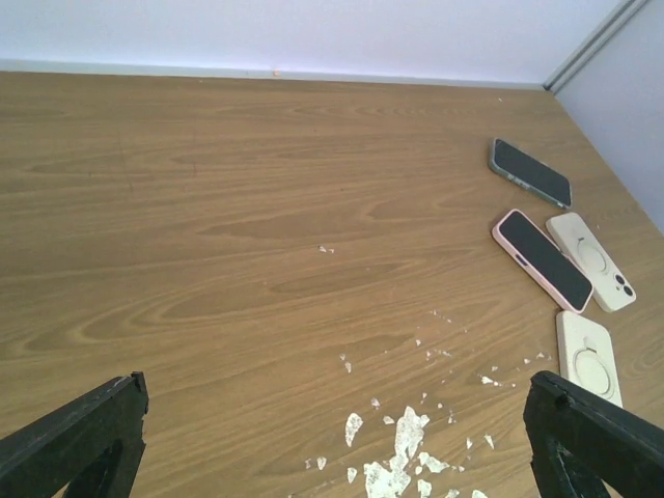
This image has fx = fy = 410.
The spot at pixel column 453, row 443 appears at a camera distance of 37.4 cm.
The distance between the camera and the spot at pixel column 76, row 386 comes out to 29.3 cm.
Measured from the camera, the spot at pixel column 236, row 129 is 47.1 cm away.
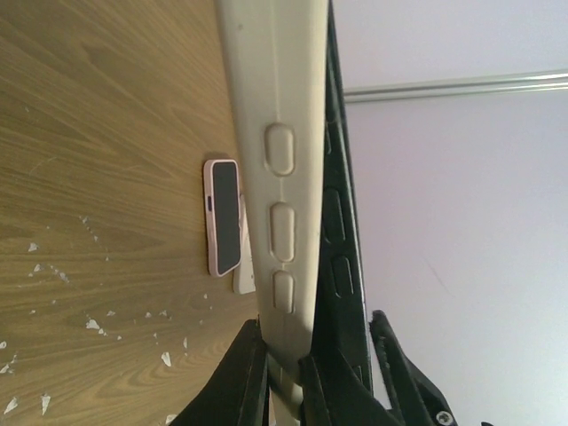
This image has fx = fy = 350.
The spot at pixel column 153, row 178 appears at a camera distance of 34.5 cm.
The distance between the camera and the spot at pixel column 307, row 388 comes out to 6.8 cm.
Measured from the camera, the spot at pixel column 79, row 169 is 26.5 cm away.
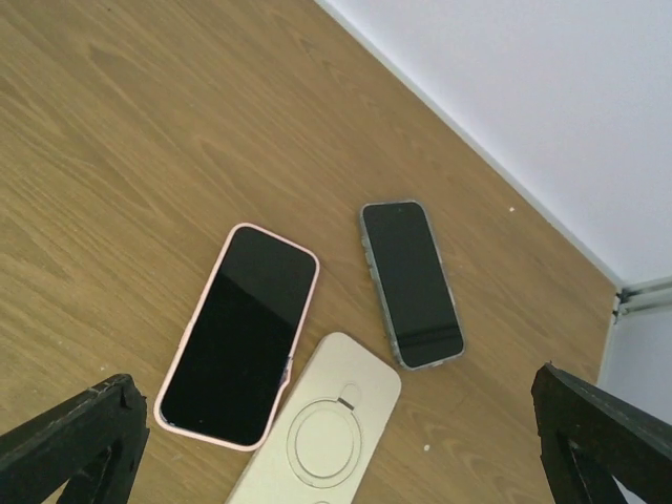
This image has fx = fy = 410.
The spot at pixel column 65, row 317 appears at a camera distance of 25.4 cm.
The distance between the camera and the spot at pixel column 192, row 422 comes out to 25.5 cm.
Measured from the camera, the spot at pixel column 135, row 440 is 9.0 cm away.
